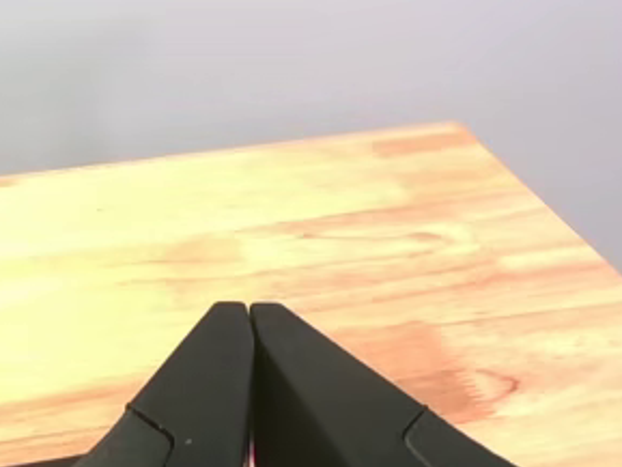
Judge whether the spot at (448,136) lies more than 30 in away from the camera.
No
Judge whether the spot at (78,160) lies more than 70 in away from the camera.
No
Judge whether the spot at (338,57) lies more than 80 in away from the camera.
No
Judge whether the spot at (347,104) lies more than 100 in away from the camera.
No
Judge whether the spot at (362,78) lies more than 90 in away from the camera.
No
